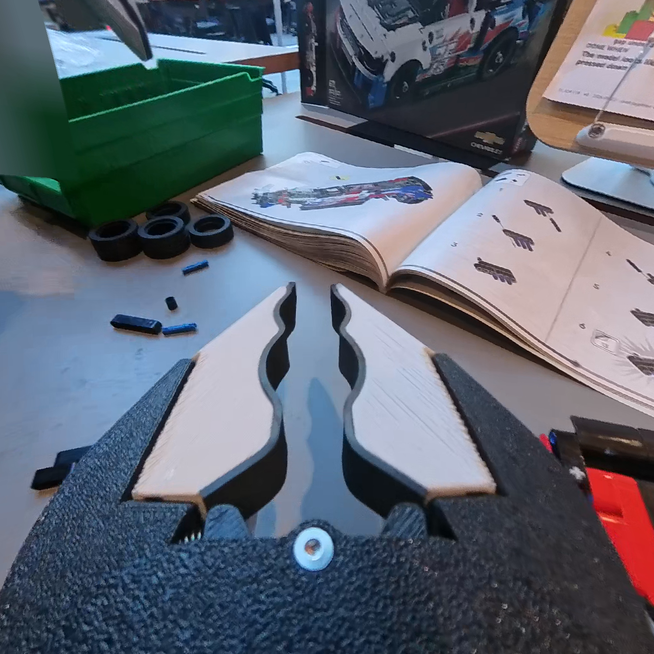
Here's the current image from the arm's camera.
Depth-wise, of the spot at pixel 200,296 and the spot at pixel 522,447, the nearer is the spot at pixel 522,447.
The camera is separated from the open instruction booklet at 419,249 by 28.0 cm.
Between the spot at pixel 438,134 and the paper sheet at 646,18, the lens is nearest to the paper sheet at 646,18.
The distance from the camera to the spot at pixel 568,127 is 34.8 cm.
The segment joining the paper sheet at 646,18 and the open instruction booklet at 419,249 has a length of 28.6 cm.
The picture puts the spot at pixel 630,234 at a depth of 32.4 cm.
